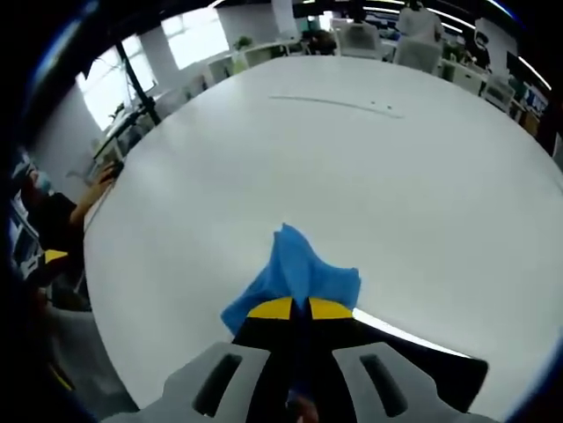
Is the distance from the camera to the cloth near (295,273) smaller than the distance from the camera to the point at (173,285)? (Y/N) Y
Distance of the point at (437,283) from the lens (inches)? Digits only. 4.5
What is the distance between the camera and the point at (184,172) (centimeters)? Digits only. 26.1
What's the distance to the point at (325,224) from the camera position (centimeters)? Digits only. 16.7
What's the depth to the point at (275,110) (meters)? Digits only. 0.314
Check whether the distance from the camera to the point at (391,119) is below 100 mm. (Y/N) N
